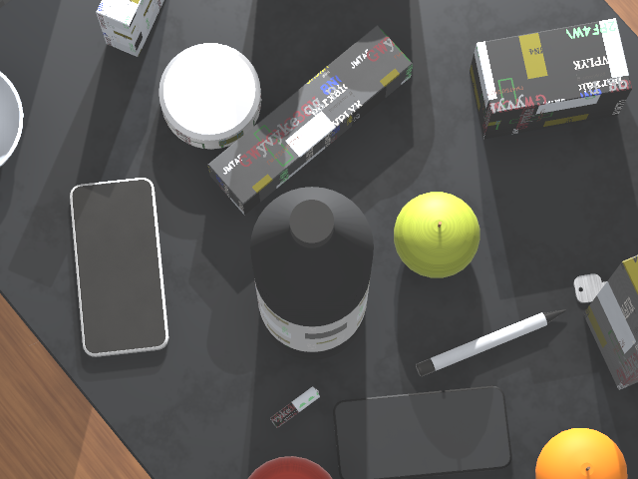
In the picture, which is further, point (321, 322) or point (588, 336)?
point (588, 336)

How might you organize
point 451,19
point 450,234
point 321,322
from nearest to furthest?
1. point 321,322
2. point 450,234
3. point 451,19

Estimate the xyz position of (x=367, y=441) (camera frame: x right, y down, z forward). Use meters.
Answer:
(0.039, 0.164, 1.548)

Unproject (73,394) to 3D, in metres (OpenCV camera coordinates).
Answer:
(-0.304, 0.192, 2.351)

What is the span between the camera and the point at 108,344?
1.56 m

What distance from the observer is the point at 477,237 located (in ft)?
5.07

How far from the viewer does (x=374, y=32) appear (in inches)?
62.76

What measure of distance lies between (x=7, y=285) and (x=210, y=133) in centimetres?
21.2

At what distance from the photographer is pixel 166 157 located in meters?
1.61

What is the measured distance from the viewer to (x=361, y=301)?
1.43 meters

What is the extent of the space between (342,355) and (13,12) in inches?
16.19

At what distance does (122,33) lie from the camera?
157.9 cm

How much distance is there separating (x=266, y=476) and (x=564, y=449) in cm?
23.5

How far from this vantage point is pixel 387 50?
1591 mm

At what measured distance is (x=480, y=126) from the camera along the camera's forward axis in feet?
5.29

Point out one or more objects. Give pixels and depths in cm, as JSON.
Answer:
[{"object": "bottle", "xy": [312, 270], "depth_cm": 131.4}, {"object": "box", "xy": [310, 120], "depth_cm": 157.7}]

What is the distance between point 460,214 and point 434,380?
0.14 m
